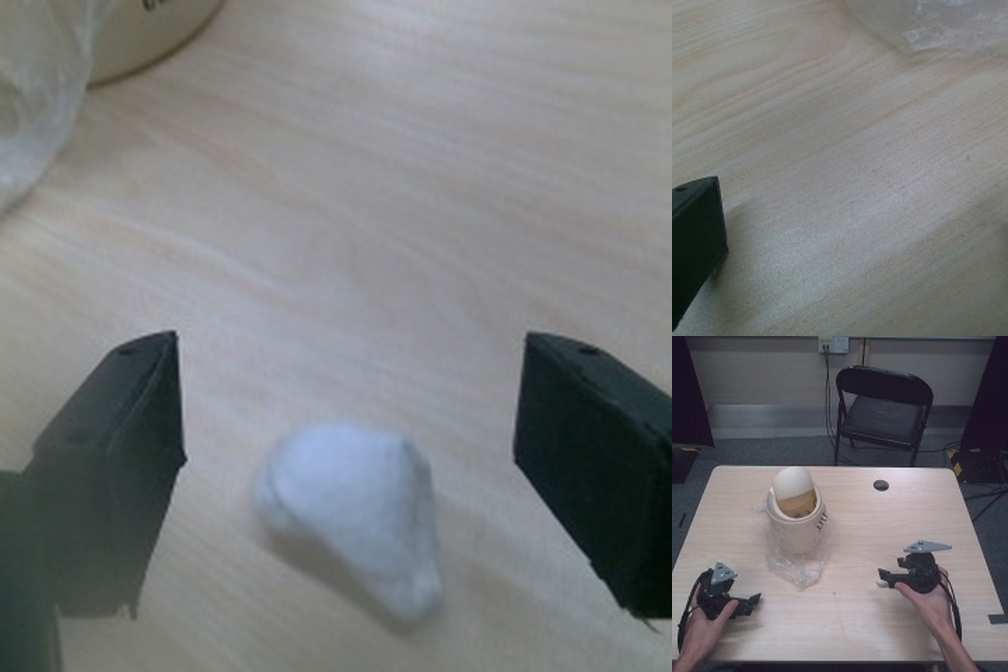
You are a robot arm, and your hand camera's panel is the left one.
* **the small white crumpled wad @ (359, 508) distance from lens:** 12.6 cm
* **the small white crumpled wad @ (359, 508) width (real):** 4.3 cm
